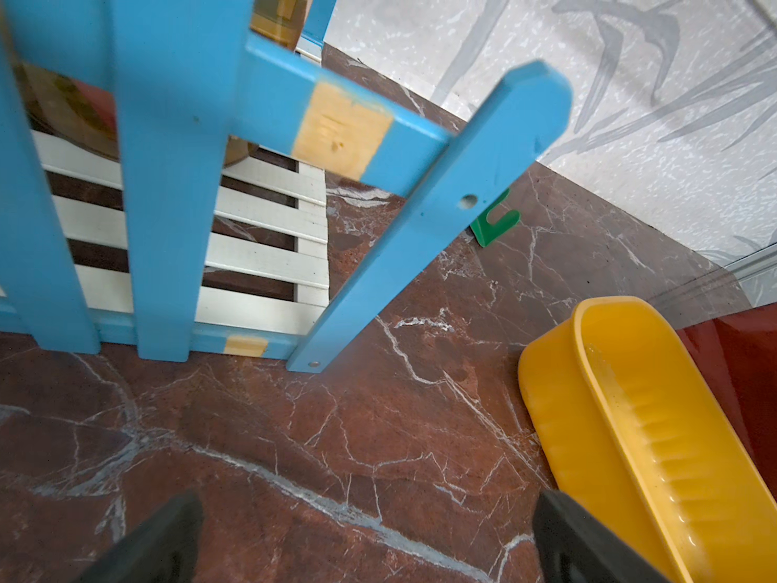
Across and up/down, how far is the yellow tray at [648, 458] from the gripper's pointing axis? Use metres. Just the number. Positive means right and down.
[0.252, 0.162]
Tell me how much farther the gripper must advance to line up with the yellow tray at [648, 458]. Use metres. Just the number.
0.161
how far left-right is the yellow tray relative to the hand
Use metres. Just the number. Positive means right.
0.252
